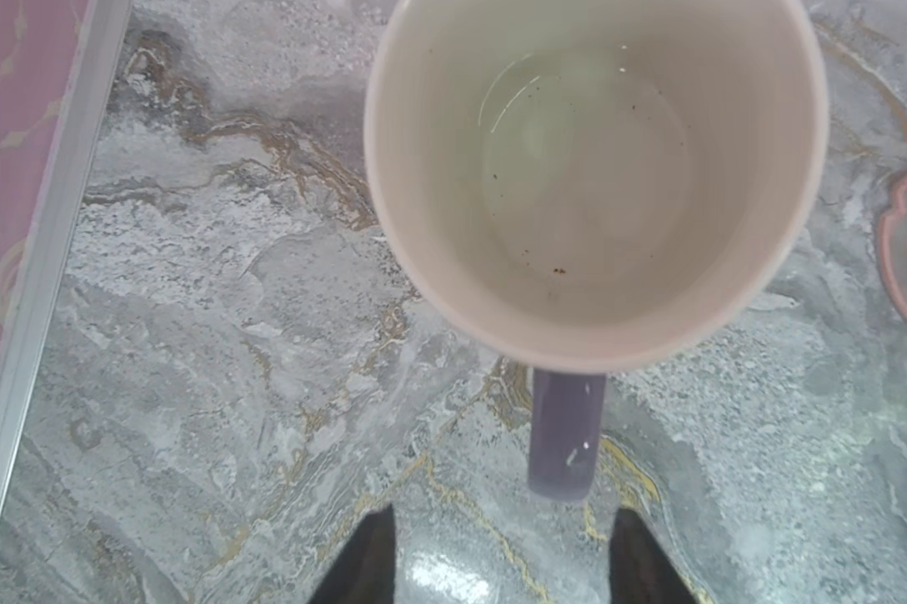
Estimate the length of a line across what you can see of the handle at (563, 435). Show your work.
Real span ≈ 1.4 cm
Endpoints: (531, 433), (599, 439)
Span in pixels = √((599 − 531)² + (439 − 433)²) = 68 px
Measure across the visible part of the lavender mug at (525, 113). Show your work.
Real span ≈ 8.6 cm
Endpoints: (397, 3), (746, 302)
Span in pixels = √((746 − 397)² + (302 − 3)²) = 460 px
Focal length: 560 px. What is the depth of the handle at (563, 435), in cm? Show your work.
Distance = focal length × real span / span in pixels = 560 × 1.4 / 68 = 11.5 cm
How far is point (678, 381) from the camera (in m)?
0.192
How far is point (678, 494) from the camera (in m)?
0.190
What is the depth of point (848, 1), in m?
0.187
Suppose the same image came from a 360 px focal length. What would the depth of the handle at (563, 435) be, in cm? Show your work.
Distance = focal length × real span / span in pixels = 360 × 1.4 / 68 = 7.4 cm
